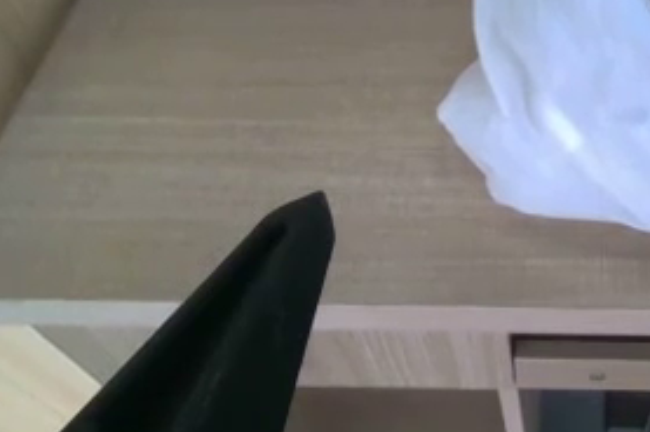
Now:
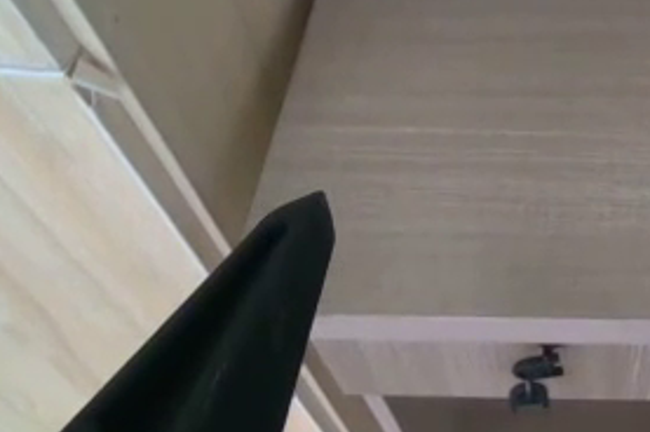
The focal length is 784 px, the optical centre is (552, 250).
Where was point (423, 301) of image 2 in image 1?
[113, 287]
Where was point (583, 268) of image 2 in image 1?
hidden
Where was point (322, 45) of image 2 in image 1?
[76, 37]
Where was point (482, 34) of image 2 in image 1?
[236, 26]
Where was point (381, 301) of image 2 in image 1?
[71, 287]
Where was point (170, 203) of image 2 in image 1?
out of view
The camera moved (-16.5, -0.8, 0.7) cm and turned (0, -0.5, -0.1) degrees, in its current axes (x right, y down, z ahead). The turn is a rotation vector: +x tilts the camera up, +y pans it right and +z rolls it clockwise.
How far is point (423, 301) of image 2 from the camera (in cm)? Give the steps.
In image 1: (113, 287)
Lens distortion: small
Corrected for the turn = (113, 287) rotated by (0, 0.5, 0.1) degrees = (122, 286)
Disparity in x = 122 - 423 = -301 px
Pixels from centre = 122 - 552 = -430 px
Depth = (focal length * move right - pixels from centre * move ahead) / disparity = (784 * (-16.5) - (-430) * 0.7) / (-301) = (-12936 - (-301)) / (-301) = -12635 / (-301) = 42.0 cm
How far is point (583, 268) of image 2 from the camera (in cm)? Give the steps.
In image 1: hidden, so can't triangulate
Depth ~ 42.6 cm
